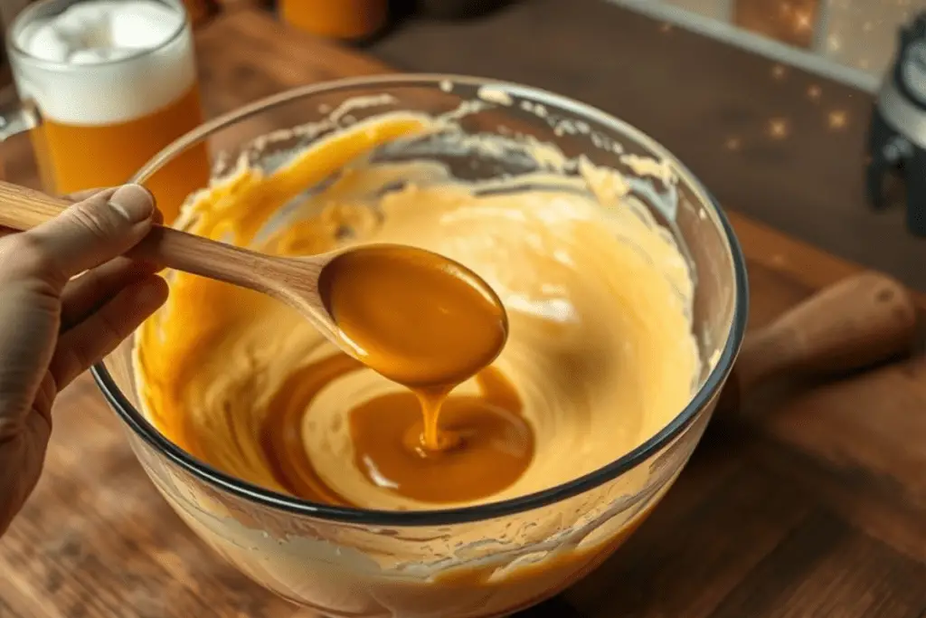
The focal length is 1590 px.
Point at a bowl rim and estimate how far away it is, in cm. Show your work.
Pixel: (479, 508)
Edge pixels: (114, 407), (743, 268)
Span in the image = √((743 − 114)² + (407 − 268)²) = 644 px
Real span ≈ 21.4 cm
Depth = focal length × real span / span in the image = 1590 × 21.4 / 644 = 52.8 cm
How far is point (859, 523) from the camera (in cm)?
61.7
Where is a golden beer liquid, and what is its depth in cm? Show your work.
Pixel: (125, 153)
Edge pixels: (36, 156), (206, 151)
Span in the image = √((206 − 36)² + (156 − 151)²) = 170 px
Real span ≈ 8.0 cm
Depth = focal length × real span / span in the image = 1590 × 8.0 / 170 = 74.8 cm
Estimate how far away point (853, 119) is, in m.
0.89
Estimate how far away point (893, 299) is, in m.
0.67
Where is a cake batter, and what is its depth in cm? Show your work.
Pixel: (367, 420)
Edge pixels: (136, 350), (686, 313)
Span in the image = √((686 − 136)² + (350 − 313)²) = 551 px
Real span ≈ 23.5 cm
Depth = focal length × real span / span in the image = 1590 × 23.5 / 551 = 67.8 cm
